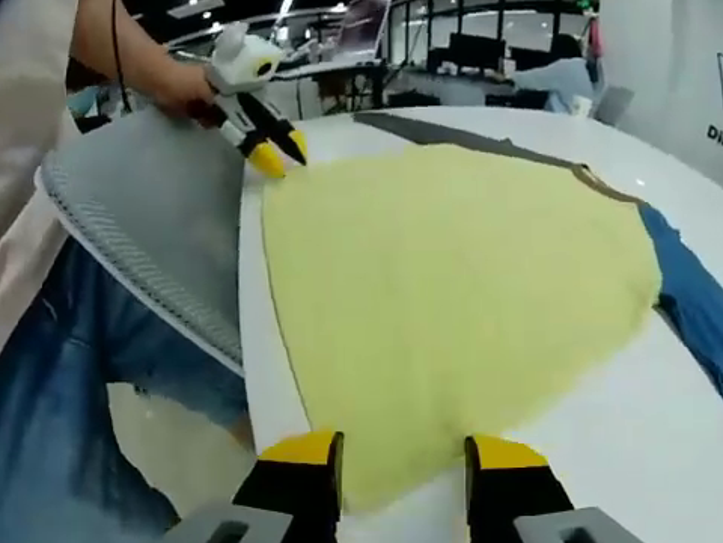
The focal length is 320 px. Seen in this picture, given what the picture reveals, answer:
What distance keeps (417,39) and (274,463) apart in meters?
6.911

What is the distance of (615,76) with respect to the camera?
158.1 cm

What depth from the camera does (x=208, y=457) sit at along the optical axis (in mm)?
857

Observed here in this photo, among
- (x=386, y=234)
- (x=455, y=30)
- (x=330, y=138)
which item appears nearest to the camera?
(x=386, y=234)

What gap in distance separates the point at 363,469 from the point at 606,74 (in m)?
3.027

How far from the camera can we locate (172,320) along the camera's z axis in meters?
0.160

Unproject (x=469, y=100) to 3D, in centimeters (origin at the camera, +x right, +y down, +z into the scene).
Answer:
(78.1, -132.4, 208.9)

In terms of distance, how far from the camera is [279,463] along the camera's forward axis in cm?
8.2

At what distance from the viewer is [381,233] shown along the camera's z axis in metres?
0.260

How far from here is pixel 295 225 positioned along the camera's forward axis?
0.283 m

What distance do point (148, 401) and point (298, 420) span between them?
133.1cm

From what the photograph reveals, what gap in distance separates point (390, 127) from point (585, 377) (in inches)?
21.49

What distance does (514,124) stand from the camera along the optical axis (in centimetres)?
62.0

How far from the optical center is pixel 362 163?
40.0cm

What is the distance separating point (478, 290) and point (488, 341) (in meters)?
0.043

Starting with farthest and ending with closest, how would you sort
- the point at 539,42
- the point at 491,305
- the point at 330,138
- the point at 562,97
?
the point at 539,42 > the point at 562,97 > the point at 330,138 > the point at 491,305

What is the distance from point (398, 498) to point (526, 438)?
0.064 m

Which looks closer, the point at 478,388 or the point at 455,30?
the point at 478,388

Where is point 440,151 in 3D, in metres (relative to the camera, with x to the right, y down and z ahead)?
(0.109, -0.173, 0.425)

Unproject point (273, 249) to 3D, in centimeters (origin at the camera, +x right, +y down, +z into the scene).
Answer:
(-7.3, -1.8, 25.6)

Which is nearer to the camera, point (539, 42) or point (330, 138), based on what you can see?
point (330, 138)

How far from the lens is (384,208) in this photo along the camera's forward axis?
0.293 meters

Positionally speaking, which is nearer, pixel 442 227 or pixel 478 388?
pixel 478 388
